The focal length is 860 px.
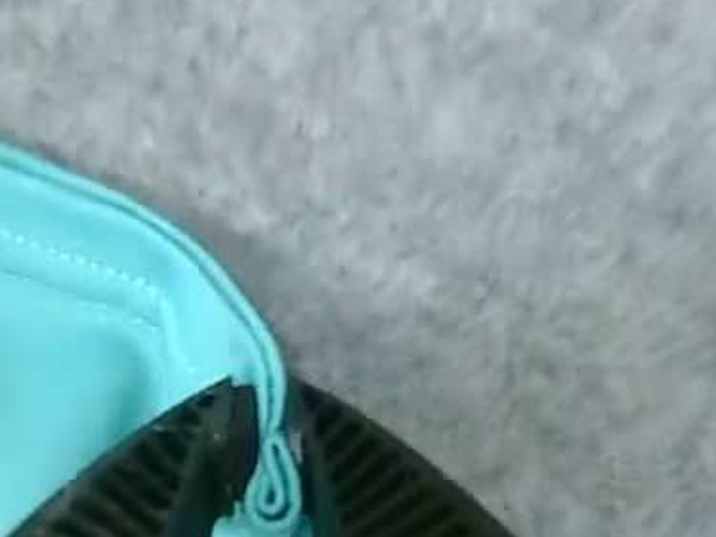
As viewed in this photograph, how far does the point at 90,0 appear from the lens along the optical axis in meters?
0.123

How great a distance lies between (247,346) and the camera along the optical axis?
126 mm

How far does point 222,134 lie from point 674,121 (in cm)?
6.6

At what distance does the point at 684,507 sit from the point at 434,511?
0.214 feet

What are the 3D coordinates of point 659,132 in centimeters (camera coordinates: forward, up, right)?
(12.9, 2.0, 4.4)

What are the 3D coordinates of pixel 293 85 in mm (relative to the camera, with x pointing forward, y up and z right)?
(126, 27, -9)

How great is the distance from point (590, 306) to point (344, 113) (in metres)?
0.049

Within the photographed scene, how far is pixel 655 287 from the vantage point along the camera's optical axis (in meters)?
0.137

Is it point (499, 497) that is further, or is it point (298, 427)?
point (499, 497)

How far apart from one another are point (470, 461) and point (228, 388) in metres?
0.045

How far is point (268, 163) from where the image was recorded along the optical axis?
0.129 m

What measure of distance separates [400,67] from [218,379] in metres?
0.053

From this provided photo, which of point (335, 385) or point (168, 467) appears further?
point (335, 385)

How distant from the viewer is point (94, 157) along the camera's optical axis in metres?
0.128

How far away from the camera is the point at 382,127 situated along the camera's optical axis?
128 mm

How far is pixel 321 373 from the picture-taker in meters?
0.139

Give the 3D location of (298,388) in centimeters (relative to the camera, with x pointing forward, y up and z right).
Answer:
(12.7, -1.8, -0.9)

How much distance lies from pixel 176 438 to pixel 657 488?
8.2 centimetres

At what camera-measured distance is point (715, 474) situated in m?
0.146

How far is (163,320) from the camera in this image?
12.8cm
